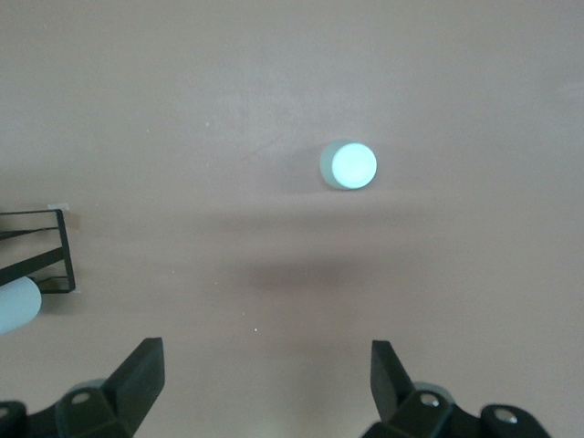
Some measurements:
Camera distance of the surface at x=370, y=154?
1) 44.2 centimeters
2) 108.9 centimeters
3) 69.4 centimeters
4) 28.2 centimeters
1) 44.2 centimeters
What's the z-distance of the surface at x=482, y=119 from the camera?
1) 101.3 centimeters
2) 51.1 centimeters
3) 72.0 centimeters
2) 51.1 centimeters
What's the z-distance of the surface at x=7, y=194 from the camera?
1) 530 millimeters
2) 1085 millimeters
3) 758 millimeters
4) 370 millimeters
1) 530 millimeters
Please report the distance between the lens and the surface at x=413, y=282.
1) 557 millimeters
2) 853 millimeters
1) 557 millimeters
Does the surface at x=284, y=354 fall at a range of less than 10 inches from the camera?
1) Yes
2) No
2) No
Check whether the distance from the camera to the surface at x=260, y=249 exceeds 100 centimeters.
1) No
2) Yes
1) No
